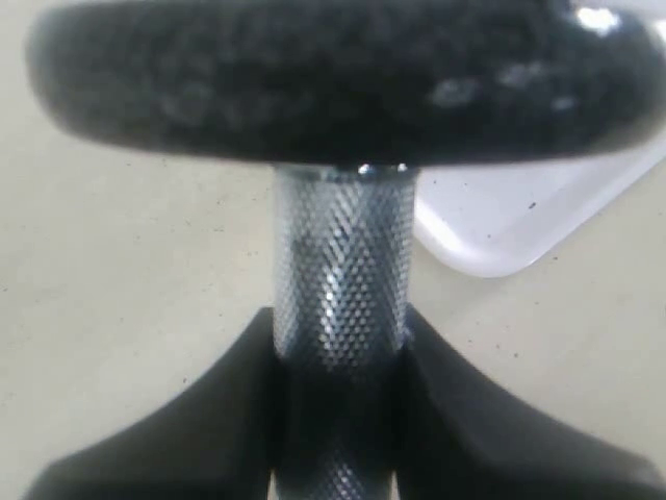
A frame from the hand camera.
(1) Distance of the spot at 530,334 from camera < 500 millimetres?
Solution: yep
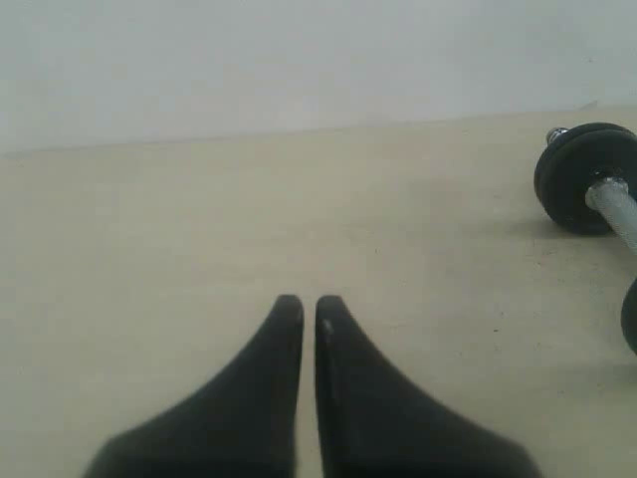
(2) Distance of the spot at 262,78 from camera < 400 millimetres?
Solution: nope
